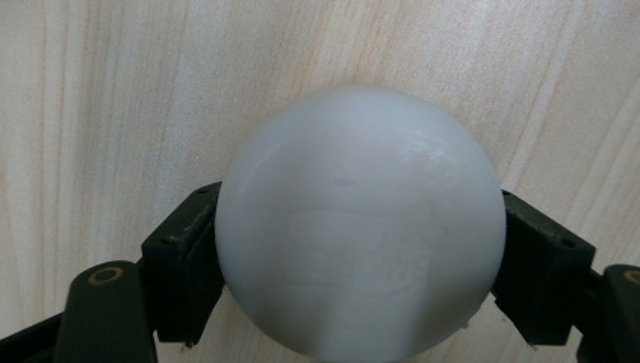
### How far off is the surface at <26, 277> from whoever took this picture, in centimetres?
Around 11.0 cm.

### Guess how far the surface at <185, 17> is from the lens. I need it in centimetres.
Around 9.2 cm.

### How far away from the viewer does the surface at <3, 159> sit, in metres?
Around 0.102 m.

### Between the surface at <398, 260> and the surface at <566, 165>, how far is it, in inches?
Around 2.8 in.

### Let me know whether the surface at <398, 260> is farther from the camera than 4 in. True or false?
False.

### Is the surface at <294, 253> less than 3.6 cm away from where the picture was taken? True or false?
False.

